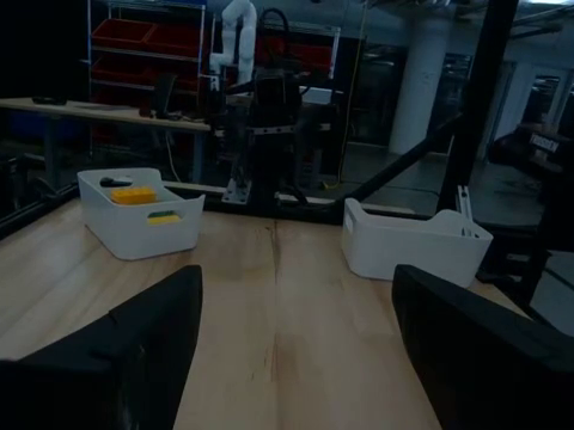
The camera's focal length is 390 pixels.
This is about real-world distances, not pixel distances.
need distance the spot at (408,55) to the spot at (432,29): 0.37 m
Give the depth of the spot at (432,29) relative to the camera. 4.25 m
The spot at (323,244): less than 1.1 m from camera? yes
